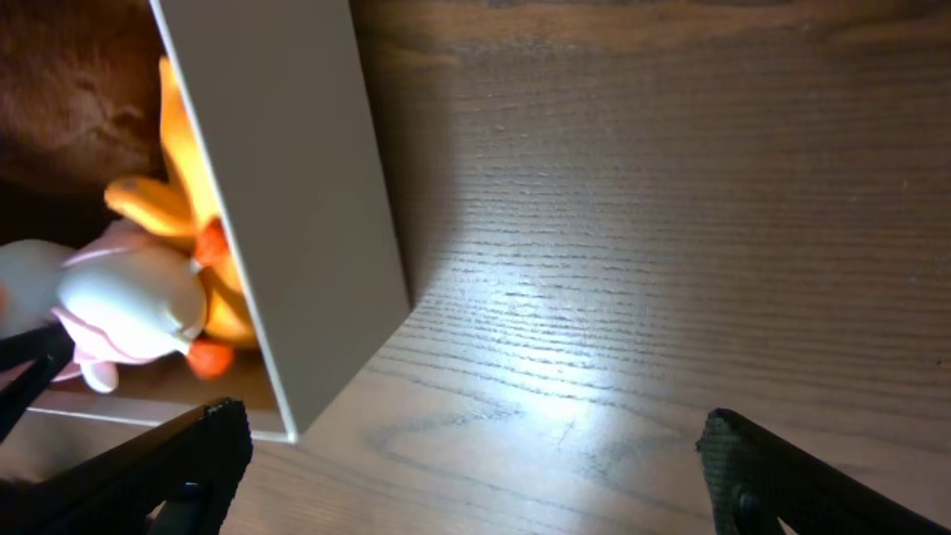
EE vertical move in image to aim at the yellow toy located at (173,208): Up.
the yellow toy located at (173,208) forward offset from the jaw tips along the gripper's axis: 4.5 inches.
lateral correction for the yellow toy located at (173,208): Left.
